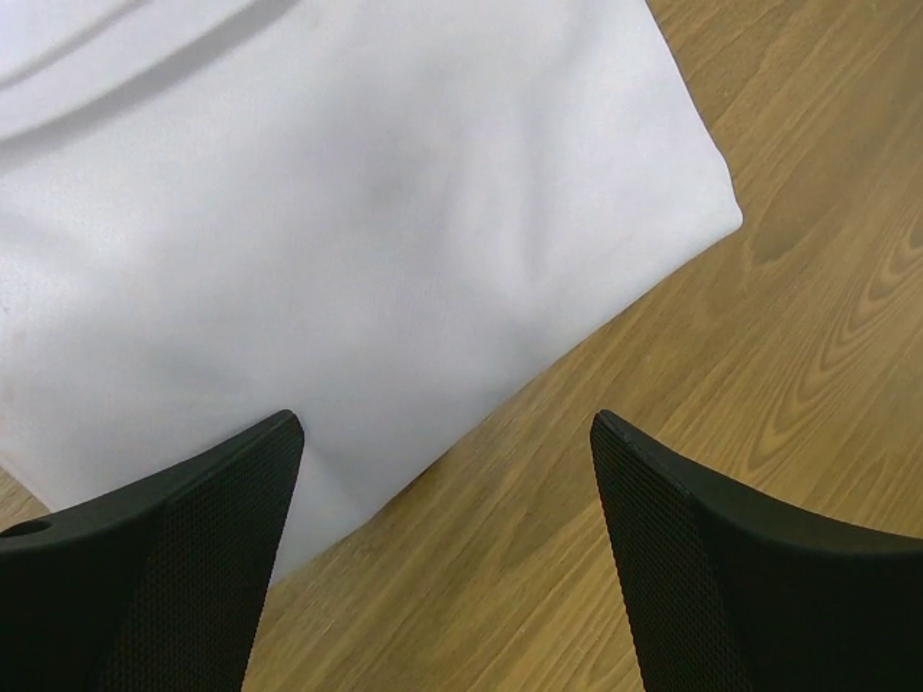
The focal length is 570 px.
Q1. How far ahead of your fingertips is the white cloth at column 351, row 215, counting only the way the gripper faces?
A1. Roughly 0.041 m

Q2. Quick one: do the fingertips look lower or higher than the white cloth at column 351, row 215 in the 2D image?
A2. Lower

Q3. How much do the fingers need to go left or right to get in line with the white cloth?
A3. Left by 0.024 m

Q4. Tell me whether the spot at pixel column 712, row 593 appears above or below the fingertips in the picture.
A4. Below

